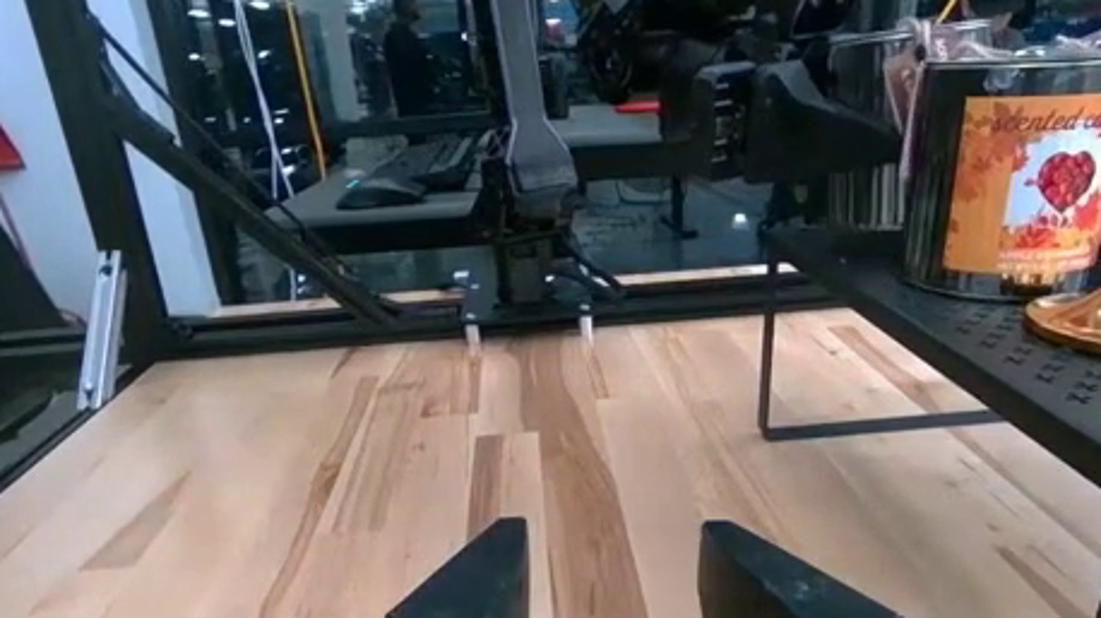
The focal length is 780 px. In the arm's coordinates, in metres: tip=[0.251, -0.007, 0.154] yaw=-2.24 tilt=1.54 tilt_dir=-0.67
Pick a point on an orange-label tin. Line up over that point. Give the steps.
Orange-label tin: at (1037, 162)
Where the gripper would land: below the picture
Error right in the picture ≈ 0.185 m
Error up in the picture ≈ 0.225 m
Picture right, in the arm's axes = (cos(yaw), sin(yaw)) = (cos(-2.24), sin(-2.24)) = (-0.620, -0.784)
Picture up, in the arm's axes = (-sin(yaw), cos(yaw)) = (0.784, -0.620)
Move = error right × picture right + error up × picture up = 0.185 × (-0.620, -0.784) + 0.225 × (0.784, -0.620) = (0.062, -0.285) m
Goal = tip + move = (0.251, -0.007) + (0.062, -0.285) = (0.313, -0.292) m
Distance to move = √(0.062² + (-0.285)²) = 0.292 m
Lined up before the move (within 0.02 m)? 0.292 ≥ 0.02, so no
